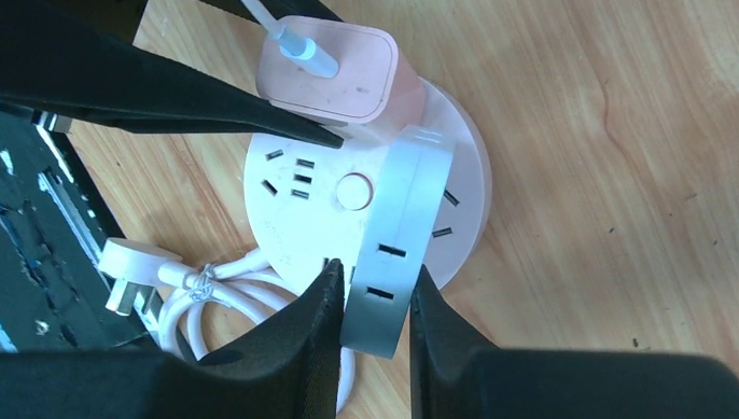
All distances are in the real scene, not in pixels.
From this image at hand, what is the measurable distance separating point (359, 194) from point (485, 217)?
0.050 metres

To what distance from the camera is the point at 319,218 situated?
0.191m

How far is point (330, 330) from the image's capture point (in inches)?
4.41

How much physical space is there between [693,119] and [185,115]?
0.582ft

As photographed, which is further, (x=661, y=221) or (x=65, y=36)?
(x=661, y=221)

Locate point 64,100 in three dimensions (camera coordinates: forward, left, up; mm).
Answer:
(100, 63, 23)

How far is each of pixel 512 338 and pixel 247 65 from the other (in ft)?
0.584

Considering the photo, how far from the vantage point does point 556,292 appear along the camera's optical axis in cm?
20.2

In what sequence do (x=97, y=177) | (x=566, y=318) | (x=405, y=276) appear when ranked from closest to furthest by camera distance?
(x=405, y=276)
(x=566, y=318)
(x=97, y=177)

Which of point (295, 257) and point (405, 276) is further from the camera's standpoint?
point (295, 257)

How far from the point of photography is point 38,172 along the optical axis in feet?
0.907

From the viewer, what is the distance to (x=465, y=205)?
17.4cm

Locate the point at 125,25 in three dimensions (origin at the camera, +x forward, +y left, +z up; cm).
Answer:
(15.1, 7.7, 5.9)

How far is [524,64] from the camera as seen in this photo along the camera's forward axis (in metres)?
0.182

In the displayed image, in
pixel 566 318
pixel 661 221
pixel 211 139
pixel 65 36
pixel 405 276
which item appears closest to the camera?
pixel 65 36

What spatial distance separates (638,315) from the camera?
0.635 feet

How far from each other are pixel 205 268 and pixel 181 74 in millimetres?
147

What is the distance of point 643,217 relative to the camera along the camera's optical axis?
18.3 cm

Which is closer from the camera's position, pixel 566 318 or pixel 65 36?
pixel 65 36

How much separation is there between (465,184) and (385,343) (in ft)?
0.239

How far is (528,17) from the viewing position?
177mm

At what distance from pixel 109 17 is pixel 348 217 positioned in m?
0.102

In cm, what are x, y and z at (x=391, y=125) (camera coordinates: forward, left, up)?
(14.4, -0.7, 2.6)
